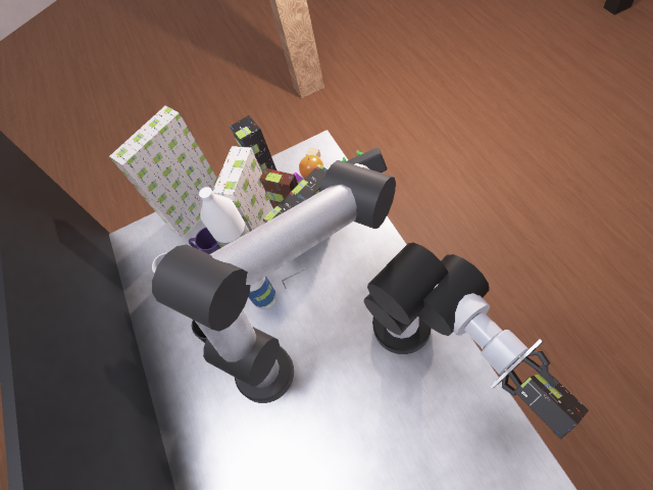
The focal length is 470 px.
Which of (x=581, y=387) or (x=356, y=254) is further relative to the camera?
(x=581, y=387)

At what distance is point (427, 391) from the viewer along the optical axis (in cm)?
108.3

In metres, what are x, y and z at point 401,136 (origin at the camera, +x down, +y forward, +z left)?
(-0.554, 2.389, -0.382)

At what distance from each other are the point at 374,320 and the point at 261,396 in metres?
0.326

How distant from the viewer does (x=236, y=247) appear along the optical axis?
2.605 feet

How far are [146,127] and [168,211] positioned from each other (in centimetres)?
24.8

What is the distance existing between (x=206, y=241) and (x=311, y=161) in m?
0.386

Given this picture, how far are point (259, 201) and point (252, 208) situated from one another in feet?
0.167

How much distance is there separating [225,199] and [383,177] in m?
0.423

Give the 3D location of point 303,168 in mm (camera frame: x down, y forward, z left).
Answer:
(-227, 1399, 68)

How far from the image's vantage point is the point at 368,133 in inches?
95.87

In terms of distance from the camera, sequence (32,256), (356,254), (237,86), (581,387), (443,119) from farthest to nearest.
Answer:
1. (237,86)
2. (443,119)
3. (581,387)
4. (356,254)
5. (32,256)

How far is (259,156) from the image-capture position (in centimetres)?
137.5

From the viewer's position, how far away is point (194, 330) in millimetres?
1170

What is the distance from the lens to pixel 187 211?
1.384 metres

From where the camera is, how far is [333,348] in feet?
3.839

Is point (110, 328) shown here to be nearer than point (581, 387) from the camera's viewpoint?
Yes

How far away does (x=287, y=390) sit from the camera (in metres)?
1.130

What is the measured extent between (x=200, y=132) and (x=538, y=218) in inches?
71.45

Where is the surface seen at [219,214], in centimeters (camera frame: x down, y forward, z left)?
(-7.2, 111.4, 25.3)

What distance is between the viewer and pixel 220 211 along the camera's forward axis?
1.112m

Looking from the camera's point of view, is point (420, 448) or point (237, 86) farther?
point (237, 86)

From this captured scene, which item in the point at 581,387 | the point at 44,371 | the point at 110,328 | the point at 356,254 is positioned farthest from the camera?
the point at 581,387
